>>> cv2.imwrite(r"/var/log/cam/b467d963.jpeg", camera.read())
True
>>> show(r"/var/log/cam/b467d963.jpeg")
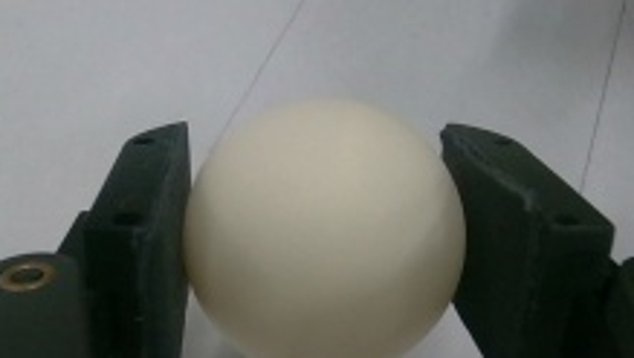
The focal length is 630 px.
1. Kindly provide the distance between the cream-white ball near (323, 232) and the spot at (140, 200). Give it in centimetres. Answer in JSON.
{"estimate_cm": 2.2}
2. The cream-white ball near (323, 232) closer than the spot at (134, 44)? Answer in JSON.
{"estimate": true}
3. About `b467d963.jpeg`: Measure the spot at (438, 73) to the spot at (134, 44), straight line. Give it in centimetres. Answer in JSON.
{"estimate_cm": 8.6}
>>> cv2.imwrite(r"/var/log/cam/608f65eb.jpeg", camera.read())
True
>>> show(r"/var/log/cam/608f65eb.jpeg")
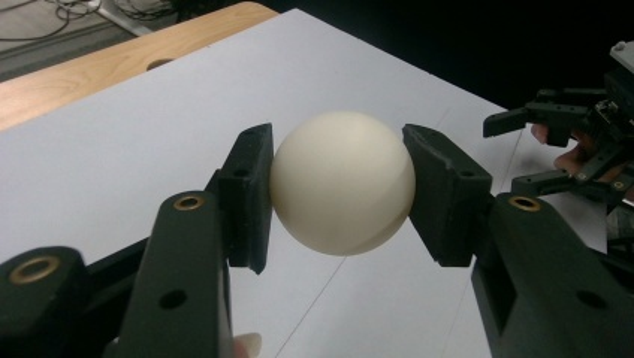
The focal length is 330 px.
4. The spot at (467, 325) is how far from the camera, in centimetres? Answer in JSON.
{"estimate_cm": 24.0}
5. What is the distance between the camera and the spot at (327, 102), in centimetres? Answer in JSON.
{"estimate_cm": 38.9}
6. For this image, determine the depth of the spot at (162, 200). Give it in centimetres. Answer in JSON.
{"estimate_cm": 26.2}
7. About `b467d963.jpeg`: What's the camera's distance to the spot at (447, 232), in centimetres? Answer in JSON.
{"estimate_cm": 7.6}
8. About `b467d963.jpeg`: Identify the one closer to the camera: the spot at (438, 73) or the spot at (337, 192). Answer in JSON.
{"estimate": "spot at (337, 192)"}
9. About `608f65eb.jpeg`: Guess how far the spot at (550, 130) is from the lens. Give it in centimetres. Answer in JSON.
{"estimate_cm": 32.4}
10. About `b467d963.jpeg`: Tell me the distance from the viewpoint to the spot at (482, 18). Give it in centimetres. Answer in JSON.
{"estimate_cm": 20.5}
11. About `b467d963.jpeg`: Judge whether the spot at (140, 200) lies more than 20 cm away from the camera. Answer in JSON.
{"estimate": false}
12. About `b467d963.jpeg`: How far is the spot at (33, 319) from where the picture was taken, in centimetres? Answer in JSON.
{"estimate_cm": 6.1}
